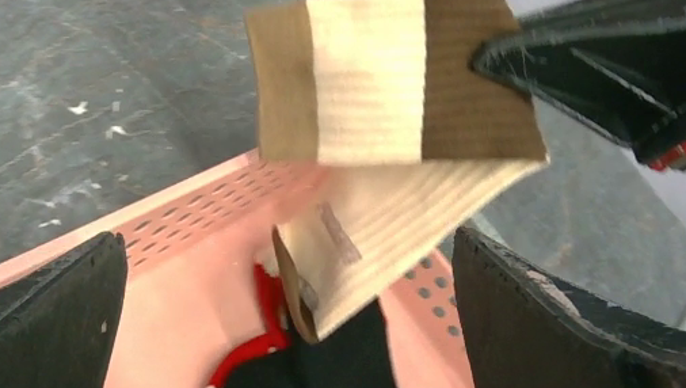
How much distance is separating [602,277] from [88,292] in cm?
52.2

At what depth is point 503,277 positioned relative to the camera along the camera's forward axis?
4.57 inches

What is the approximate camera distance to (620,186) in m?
0.673

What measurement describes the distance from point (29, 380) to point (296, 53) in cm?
17.6

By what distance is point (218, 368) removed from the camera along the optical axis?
0.942 feet

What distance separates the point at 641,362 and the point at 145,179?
297 millimetres

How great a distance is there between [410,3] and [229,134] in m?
0.183

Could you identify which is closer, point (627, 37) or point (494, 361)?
point (494, 361)

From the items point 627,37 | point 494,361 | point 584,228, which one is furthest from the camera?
point 584,228

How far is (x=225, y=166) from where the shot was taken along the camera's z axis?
0.258m

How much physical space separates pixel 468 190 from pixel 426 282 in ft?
0.406

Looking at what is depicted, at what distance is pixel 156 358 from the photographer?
0.896 ft

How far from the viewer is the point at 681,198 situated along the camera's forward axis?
746mm

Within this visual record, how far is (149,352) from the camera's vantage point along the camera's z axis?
273 mm

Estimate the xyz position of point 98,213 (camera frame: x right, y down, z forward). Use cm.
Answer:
(-13.0, 1.0, 30.2)

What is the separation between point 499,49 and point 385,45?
0.149 feet

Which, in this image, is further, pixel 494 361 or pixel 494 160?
pixel 494 160

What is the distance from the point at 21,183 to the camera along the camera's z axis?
0.285 m

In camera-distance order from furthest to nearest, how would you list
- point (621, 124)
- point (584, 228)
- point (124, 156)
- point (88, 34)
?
point (584, 228) > point (88, 34) > point (124, 156) > point (621, 124)

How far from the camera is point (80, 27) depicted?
0.356 m

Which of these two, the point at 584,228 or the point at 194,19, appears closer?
the point at 194,19

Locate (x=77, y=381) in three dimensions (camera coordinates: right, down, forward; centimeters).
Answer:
(-5.2, 3.7, 11.2)

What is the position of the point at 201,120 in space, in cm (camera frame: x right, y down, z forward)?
(-9.3, -4.8, 37.6)
